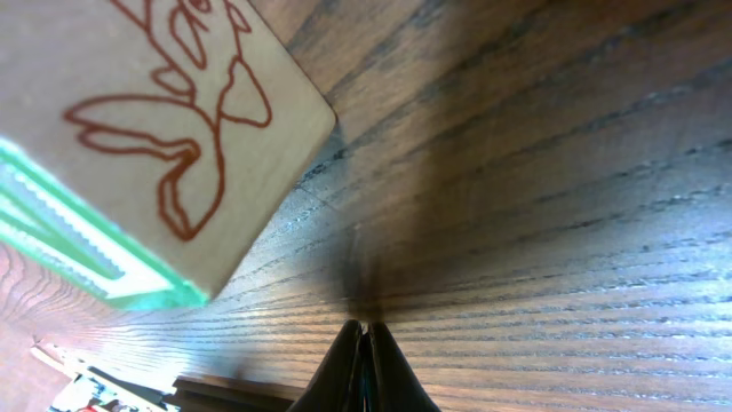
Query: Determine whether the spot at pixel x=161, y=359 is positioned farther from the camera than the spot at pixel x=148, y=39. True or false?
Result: true
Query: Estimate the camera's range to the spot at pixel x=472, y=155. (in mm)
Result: 50 millimeters
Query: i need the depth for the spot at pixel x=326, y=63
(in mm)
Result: 48 millimeters
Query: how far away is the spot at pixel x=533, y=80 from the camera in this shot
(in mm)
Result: 41 millimeters
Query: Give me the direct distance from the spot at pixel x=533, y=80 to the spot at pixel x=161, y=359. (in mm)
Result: 321 millimeters
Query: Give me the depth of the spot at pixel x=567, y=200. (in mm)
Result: 50 millimeters
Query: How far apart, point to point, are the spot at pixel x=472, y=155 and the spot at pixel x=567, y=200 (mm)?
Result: 14 millimeters
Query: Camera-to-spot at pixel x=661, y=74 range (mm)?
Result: 36 millimeters
